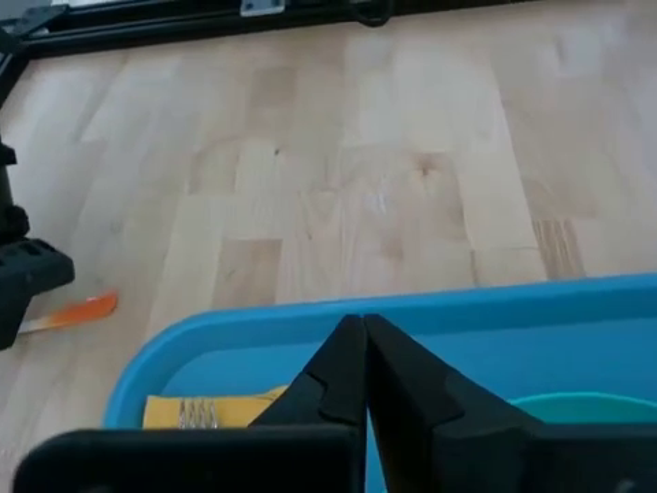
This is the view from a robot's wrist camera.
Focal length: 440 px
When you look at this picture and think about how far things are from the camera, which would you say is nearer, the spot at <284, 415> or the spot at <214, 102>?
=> the spot at <284, 415>
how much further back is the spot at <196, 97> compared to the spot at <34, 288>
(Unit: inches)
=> 7.4 inches
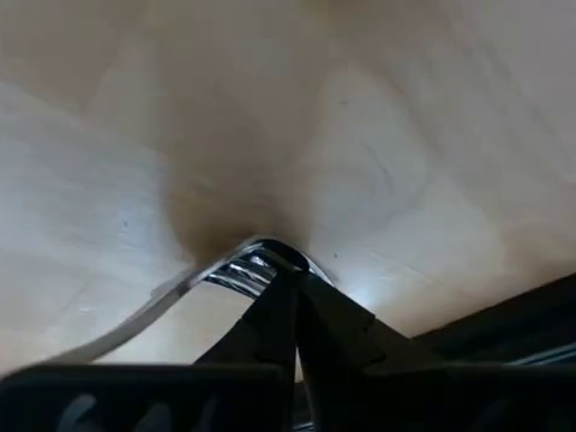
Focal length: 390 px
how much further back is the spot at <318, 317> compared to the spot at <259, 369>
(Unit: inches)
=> 1.7 inches
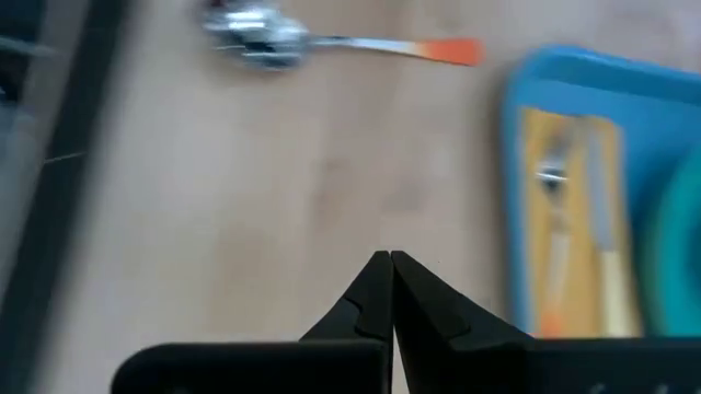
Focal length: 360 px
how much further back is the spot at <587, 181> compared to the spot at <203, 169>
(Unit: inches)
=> 4.0 inches
